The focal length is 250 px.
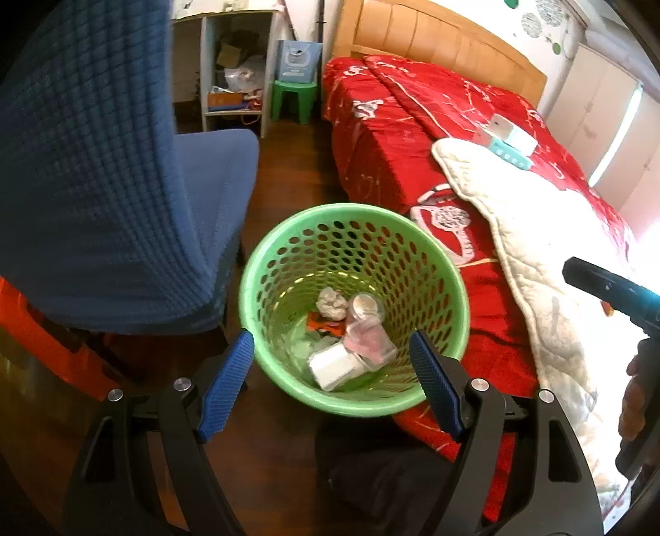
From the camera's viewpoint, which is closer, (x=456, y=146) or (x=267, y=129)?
(x=456, y=146)

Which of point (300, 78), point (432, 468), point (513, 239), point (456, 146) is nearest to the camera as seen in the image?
point (432, 468)

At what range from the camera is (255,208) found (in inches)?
37.74

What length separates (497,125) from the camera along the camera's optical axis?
1.529 feet

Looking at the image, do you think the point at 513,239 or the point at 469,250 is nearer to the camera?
the point at 513,239

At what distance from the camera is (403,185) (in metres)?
0.441

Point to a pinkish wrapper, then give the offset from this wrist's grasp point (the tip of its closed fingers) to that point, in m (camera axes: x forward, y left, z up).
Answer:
(366, 342), offset (0.275, -0.058, -0.092)

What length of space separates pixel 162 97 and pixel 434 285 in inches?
13.87

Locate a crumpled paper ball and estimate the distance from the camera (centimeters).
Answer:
(330, 302), 46.0 centimeters

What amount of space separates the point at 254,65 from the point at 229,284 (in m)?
1.354

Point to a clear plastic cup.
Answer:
[365,309]

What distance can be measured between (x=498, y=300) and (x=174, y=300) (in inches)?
14.92

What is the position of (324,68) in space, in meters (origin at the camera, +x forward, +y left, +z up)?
(1.140, 0.044, 1.140)

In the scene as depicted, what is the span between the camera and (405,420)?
29.6cm

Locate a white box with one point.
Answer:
[332, 365]

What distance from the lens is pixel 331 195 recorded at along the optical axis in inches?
42.01

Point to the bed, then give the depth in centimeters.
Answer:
(412, 135), 53.9 centimeters

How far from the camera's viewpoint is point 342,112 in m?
0.826

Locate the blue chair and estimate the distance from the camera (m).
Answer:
(123,186), 0.098 m

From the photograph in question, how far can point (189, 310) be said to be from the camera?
25.0cm

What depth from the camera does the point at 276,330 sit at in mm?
428

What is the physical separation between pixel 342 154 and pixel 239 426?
89.7cm

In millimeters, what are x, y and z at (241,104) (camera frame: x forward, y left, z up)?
(1123, 492, 886)
